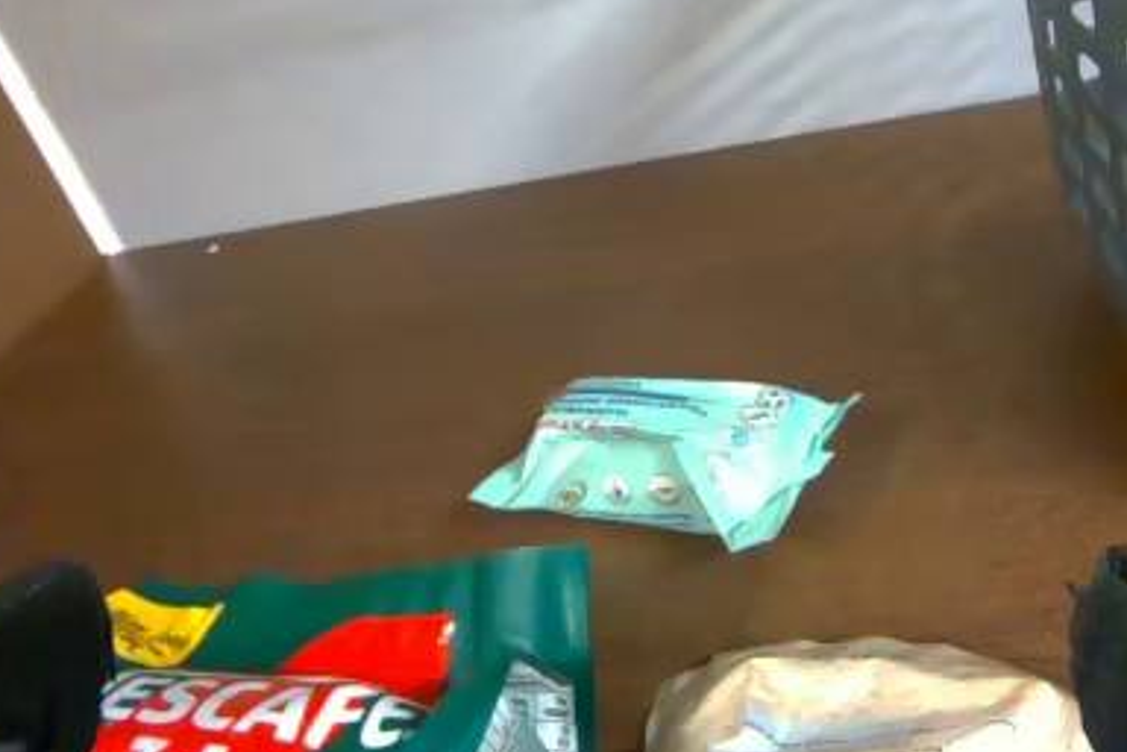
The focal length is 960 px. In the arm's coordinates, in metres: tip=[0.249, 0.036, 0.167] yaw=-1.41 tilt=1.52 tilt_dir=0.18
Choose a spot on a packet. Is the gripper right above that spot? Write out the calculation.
Packet: pixel (688, 456)
Where the gripper would land: below the picture
Gap right in the picture ≈ -0.009 m
Gap up in the picture ≈ 0.178 m
Picture right, in the arm's axes = (cos(yaw), sin(yaw)) = (cos(-1.41), sin(-1.41)) = (0.160, -0.987)
Picture up, in the arm's axes = (-sin(yaw), cos(yaw)) = (0.987, 0.160)
Move = gap right × picture right + gap up × picture up = -0.009 × (0.160, -0.987) + 0.178 × (0.987, 0.160) = (0.174, 0.037) m
Goal = tip + move = (0.249, 0.036) + (0.174, 0.037) = (0.423, 0.073) m
Distance to move = √(0.174² + 0.037²) = 0.178 m
Lined up (within 0.02 m)? 0.178 ≥ 0.02, so no
